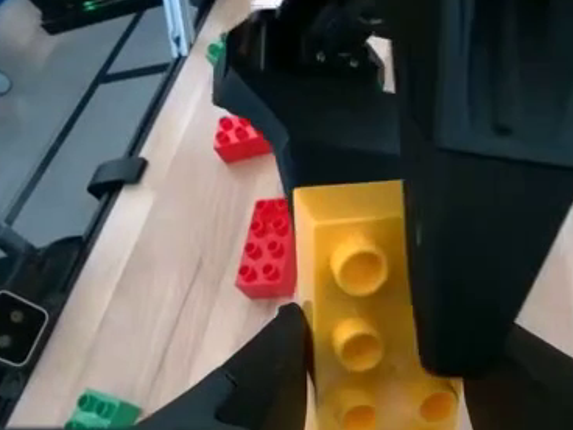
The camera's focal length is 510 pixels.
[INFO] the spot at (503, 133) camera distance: 66 mm
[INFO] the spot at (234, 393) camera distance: 66 mm
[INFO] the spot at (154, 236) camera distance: 393 mm
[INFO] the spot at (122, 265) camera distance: 389 mm
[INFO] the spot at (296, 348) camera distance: 83 mm
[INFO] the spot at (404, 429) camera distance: 95 mm
